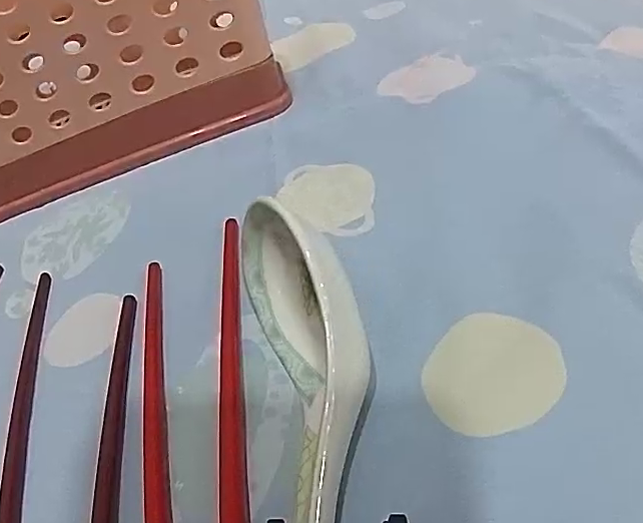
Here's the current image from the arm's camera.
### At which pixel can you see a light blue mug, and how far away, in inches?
light blue mug not visible

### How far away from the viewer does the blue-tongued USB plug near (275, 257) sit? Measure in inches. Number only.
not found

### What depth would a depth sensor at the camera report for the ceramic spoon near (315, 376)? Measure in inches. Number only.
5.9

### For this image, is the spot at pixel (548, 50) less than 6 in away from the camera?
no

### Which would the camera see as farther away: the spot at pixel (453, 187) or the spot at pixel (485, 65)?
spot at pixel (485, 65)

